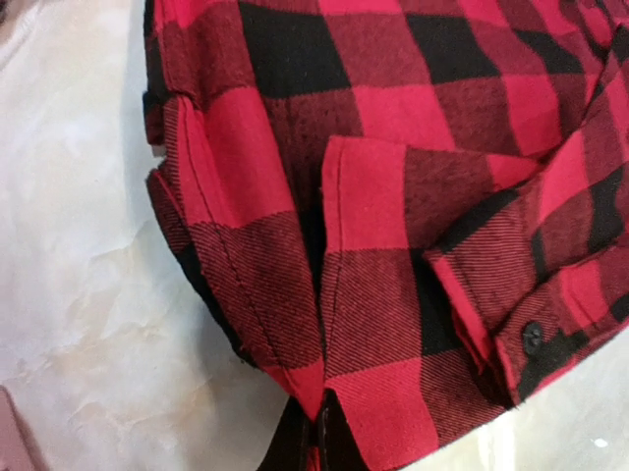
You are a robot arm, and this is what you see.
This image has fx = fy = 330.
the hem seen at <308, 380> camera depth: 8.6 cm.
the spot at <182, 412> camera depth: 9.8 cm.
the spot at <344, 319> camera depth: 9.8 cm.
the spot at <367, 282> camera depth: 10.2 cm.
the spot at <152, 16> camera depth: 10.6 cm.
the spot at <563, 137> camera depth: 13.6 cm.
